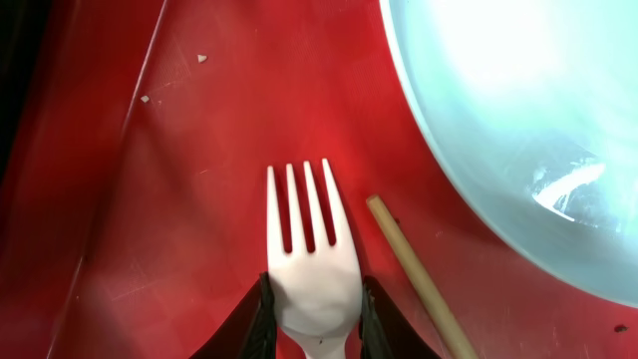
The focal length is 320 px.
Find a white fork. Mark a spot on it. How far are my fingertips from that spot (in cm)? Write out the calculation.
Where the fingertips would meet: at (316, 294), depth ~ 9.5 cm
White fork: at (315, 278), depth ~ 9.0 cm
Forward = object depth - fingertip depth = 9.0 - 9.5 = -0.5 cm
Right of the fingertips ~ 0.0 cm
Down from the fingertips ~ -0.6 cm
Distance = sqrt(forward**2 + right**2 + down**2) = sqrt((-0.5)**2 + 0.0**2 + (-0.6)**2) = 0.8 cm
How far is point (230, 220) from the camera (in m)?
0.094
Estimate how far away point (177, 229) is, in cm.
9.4
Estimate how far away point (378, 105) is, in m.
0.091
